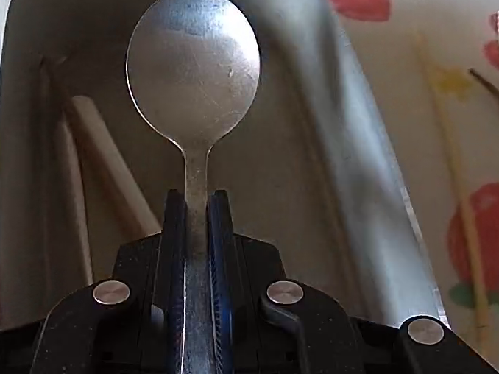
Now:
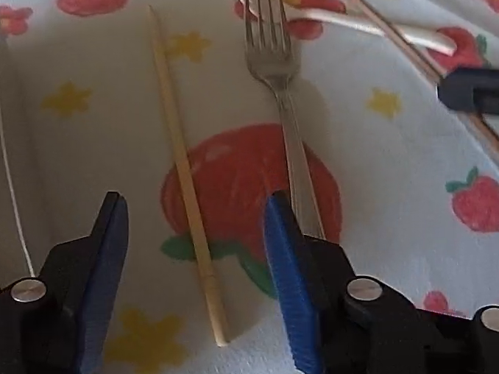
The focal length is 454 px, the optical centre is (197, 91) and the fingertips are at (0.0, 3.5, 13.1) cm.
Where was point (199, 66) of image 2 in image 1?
[464, 107]
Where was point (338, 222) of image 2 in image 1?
out of view
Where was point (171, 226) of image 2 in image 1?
[455, 271]
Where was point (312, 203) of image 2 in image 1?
out of view
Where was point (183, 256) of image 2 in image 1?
[465, 303]
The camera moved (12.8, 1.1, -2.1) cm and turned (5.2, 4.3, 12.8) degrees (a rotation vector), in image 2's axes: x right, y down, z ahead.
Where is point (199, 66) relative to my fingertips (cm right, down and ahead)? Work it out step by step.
In image 1: (464, 107)
Lens distortion: too large to triangulate
Estimated depth: about 24.4 cm
Right of the camera = (x - centre x) * depth / focal length = (199 - 197) * 24.4 / 454 = 0.1 cm
Down from the camera = (y - centre y) * depth / focal length = (66 - 91) * 24.4 / 454 = -1.3 cm
From the fingertips = (right, down, depth) - fingertips = (0.1, -1.3, 24.4) - (0.0, 3.5, 13.1) = (0.1, -4.8, 11.3) cm
Between the fingers? no
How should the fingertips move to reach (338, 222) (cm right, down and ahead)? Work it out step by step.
In image 1: out of view, so can't triangulate
Estimated depth: about 18.6 cm
Right of the camera: about 6.2 cm
Down from the camera: about 5.7 cm
From the fingertips = (right, down, depth) - fingertips = (6.2, 5.7, 18.6) - (0.0, 3.5, 13.1) = (6.2, 2.2, 5.5) cm
Between the fingers? no
